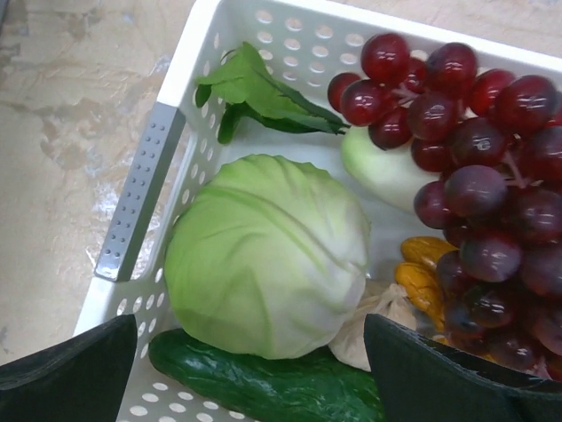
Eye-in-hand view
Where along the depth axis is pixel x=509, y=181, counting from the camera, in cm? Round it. 16 cm
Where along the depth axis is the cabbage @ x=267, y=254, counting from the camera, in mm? 149 mm
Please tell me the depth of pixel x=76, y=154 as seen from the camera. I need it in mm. 247 mm
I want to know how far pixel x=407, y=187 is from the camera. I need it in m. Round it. 0.19 m
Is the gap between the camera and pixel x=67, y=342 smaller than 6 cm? no
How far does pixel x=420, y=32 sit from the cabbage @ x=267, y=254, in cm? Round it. 11 cm
